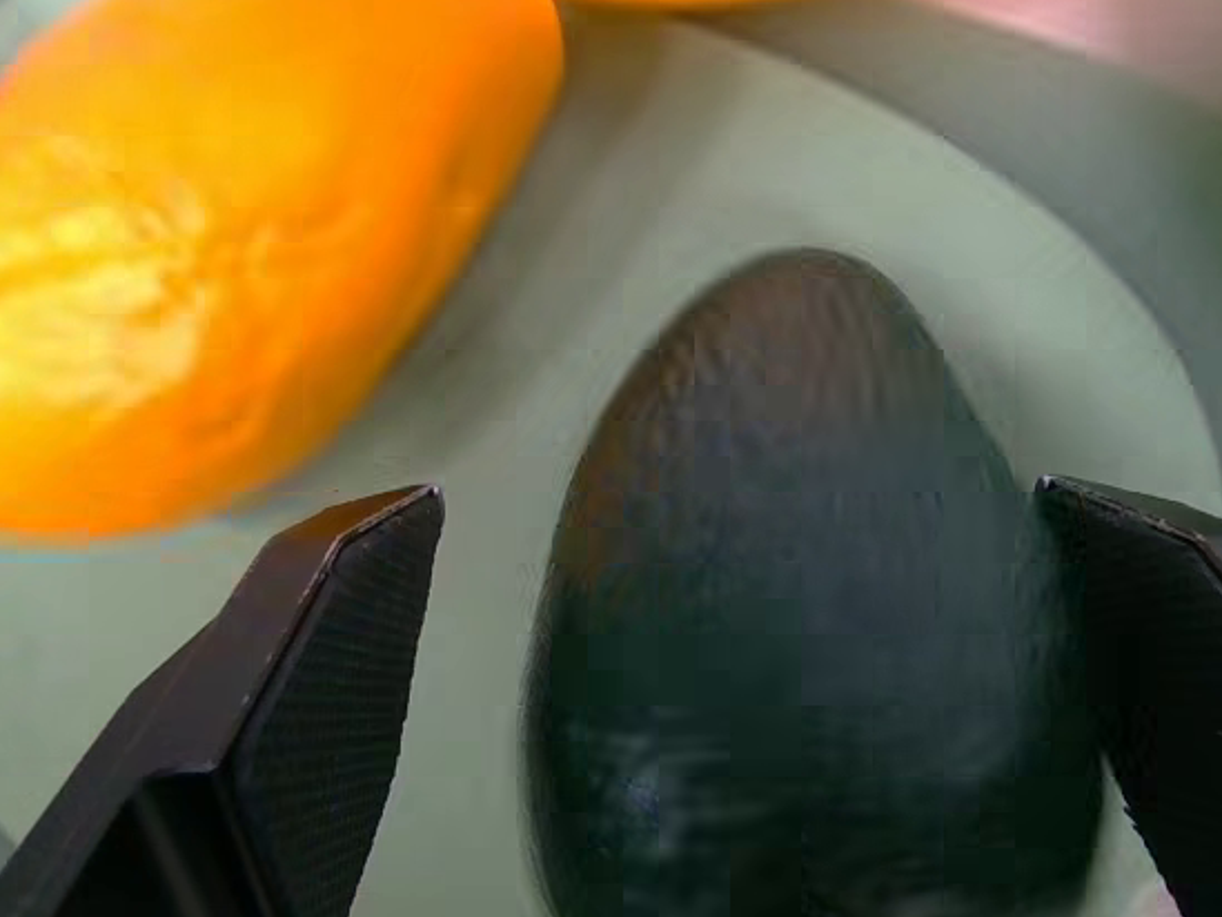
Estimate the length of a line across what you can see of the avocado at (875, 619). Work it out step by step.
True size ≈ 5.2 cm
Endpoints: (537, 619), (1069, 619)
Size in pixels = 1069 − 537 = 532 px
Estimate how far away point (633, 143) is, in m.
0.143
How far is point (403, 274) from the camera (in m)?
0.110
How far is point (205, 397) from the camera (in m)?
0.100
